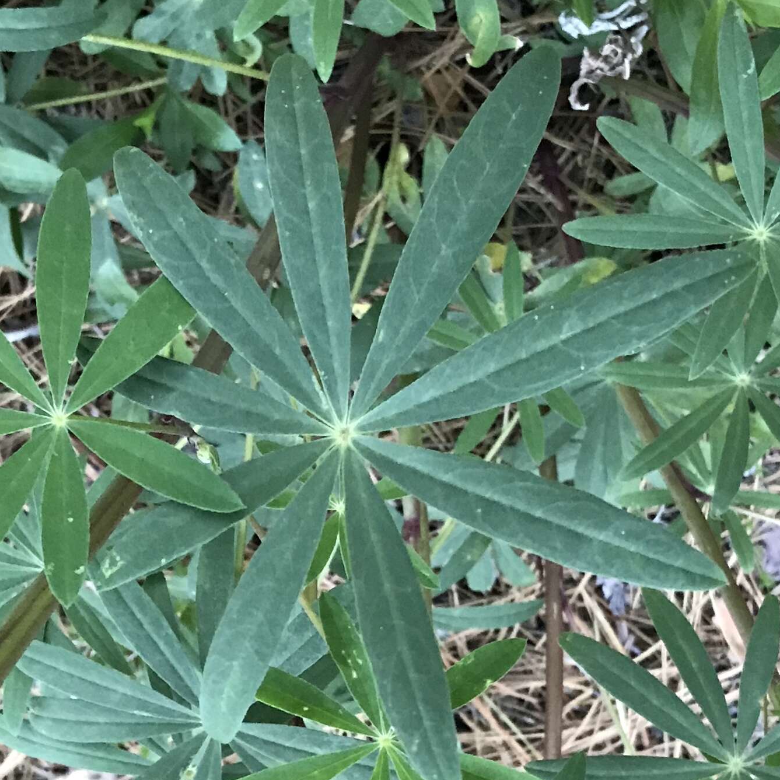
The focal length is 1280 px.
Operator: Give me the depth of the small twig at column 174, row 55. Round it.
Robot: Around 0.34 m
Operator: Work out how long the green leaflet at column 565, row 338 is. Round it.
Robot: Around 0.08 m
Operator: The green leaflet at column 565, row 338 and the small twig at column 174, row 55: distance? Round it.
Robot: Around 0.17 m
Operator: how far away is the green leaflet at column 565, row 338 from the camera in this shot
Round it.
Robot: Around 0.24 m
